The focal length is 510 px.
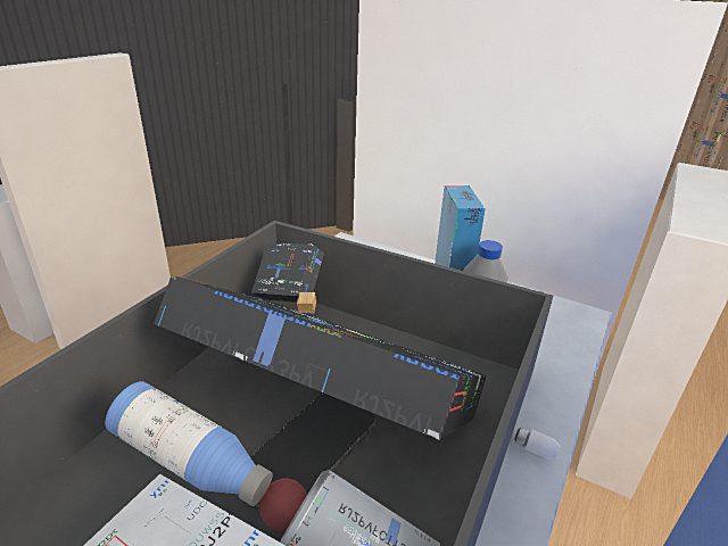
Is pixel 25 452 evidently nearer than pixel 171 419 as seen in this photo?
No

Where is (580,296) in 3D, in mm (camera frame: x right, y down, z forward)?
(373, 40, 870)

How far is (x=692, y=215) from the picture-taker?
4.207ft

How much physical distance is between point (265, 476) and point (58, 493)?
8.66 inches

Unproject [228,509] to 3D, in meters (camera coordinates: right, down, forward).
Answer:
(-0.127, 0.221, 0.473)

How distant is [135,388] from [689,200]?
145.3cm

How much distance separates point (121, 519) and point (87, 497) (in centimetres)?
10.3

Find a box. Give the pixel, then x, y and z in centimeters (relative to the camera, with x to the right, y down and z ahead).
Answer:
(287, 272), at (-9.9, -0.1, 65.1)

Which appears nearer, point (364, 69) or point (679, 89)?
point (679, 89)

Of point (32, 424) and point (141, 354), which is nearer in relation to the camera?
point (32, 424)

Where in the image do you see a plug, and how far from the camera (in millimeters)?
(537, 443), 532 millimeters

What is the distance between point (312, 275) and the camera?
0.648 metres

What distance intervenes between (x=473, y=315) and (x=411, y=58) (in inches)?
18.07

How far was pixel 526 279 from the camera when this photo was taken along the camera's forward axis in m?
0.909

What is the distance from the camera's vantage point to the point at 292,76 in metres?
2.673

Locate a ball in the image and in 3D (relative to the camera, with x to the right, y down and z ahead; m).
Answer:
(281, 503), at (-0.070, 0.195, 0.427)

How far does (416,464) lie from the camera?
1.716 ft

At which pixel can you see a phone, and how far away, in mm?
(314, 441), 533 mm

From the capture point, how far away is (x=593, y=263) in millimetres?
835

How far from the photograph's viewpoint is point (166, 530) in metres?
0.375

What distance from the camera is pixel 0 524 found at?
45.1 centimetres
